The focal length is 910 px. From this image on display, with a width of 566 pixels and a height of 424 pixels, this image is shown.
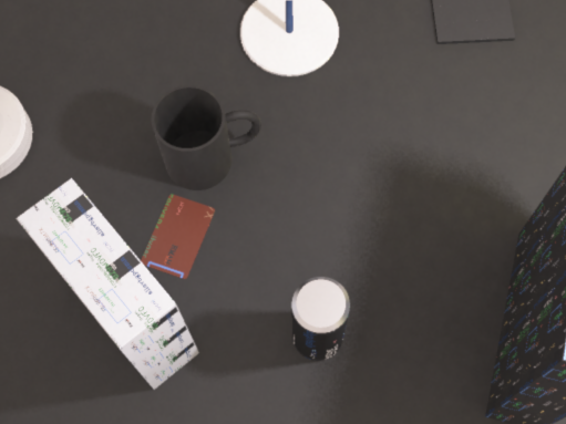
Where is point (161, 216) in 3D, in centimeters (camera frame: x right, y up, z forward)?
(-13.3, -0.5, 100.4)

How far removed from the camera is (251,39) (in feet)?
3.522

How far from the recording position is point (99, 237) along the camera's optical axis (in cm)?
78.7

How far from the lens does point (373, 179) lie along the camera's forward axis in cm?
101.7

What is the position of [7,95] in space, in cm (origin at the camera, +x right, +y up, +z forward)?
(-30.6, 12.9, 102.0)

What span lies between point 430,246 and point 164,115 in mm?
318

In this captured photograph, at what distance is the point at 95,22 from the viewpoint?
43.03 inches

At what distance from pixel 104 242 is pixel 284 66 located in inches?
14.58

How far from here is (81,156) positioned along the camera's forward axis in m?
1.031

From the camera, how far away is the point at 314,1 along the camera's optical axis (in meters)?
1.091

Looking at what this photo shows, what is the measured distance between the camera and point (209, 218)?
100.2cm

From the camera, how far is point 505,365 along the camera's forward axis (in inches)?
34.50
